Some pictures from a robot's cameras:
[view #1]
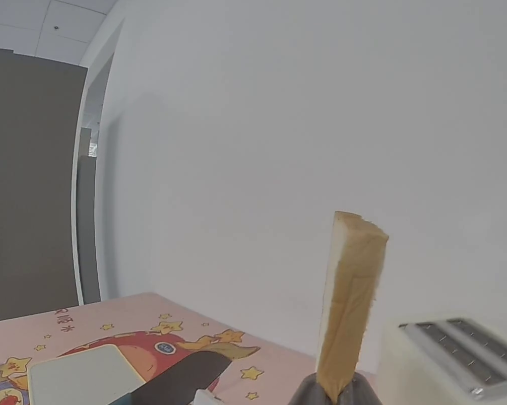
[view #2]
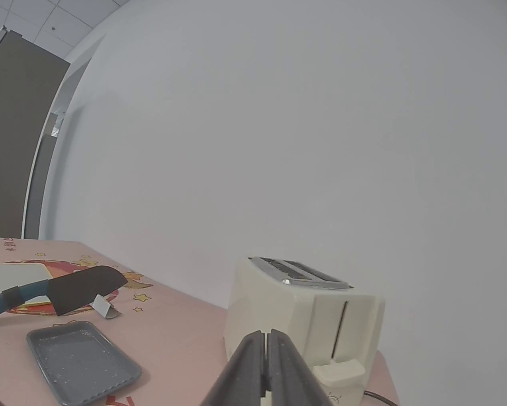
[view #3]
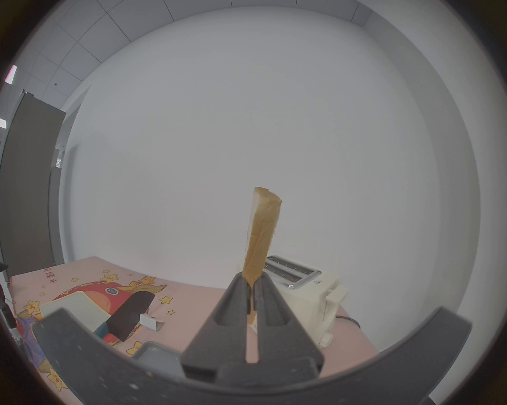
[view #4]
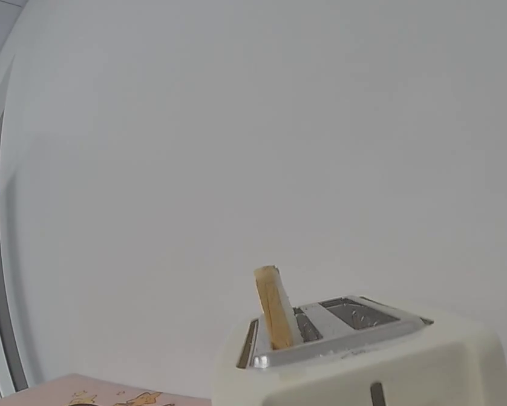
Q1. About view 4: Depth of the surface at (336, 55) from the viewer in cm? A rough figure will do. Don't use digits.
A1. thirty-seven centimetres

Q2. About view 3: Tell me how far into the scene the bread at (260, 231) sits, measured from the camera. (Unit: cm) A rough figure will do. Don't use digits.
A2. seven centimetres

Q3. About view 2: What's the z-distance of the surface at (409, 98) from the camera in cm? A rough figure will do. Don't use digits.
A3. thirty-eight centimetres

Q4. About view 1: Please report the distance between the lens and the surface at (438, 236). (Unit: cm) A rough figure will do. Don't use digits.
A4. thirty-one centimetres

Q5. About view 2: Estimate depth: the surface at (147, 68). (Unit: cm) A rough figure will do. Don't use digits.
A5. eighty-one centimetres

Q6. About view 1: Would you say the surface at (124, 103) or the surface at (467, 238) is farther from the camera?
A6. the surface at (124, 103)

